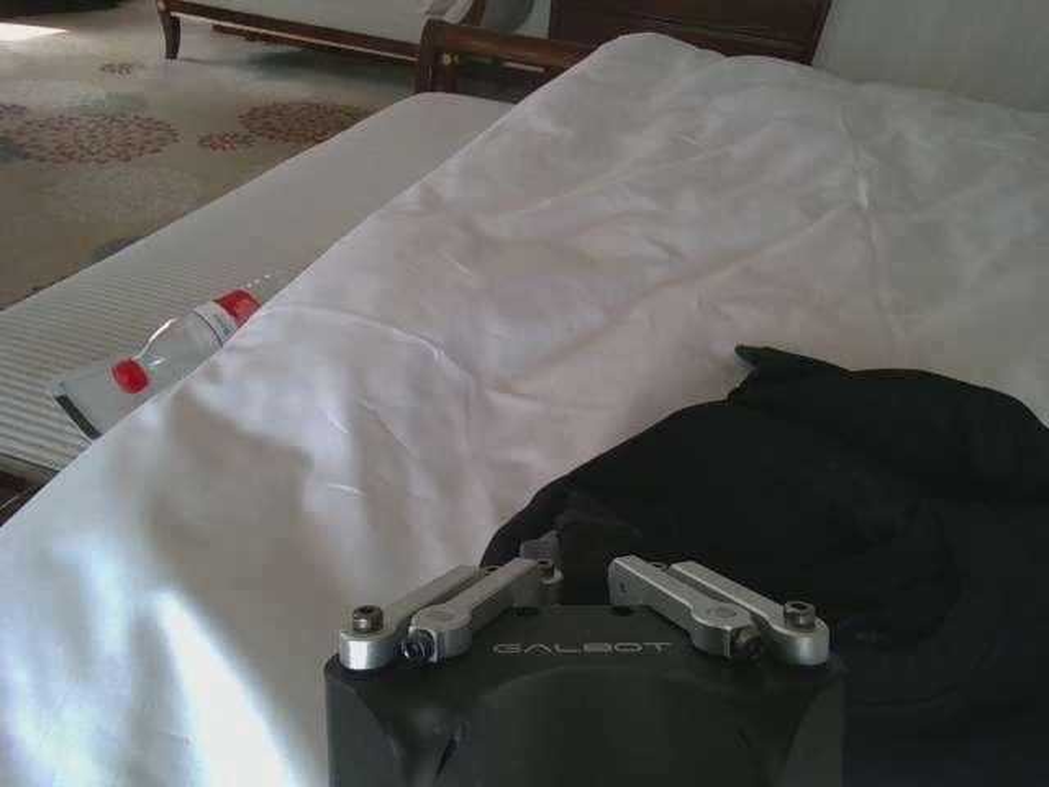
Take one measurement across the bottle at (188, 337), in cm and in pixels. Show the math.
Real size ≈ 18.9 cm
Edges: (123, 391), (264, 276)
Apparent size = sqrt((264 - 123)^2 + (391 - 276)^2) = 182 px
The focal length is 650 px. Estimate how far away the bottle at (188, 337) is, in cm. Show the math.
Distance from the camera = focal length * real size / apparent size = 650 * 18.9 / 182 = 67.5 cm
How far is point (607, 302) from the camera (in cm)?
51.6
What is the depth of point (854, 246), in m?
0.663
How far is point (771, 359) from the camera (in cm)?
43.7
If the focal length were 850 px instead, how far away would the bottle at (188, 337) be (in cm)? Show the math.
Distance from the camera = focal length * real size / apparent size = 850 * 18.9 / 182 = 88.3 cm
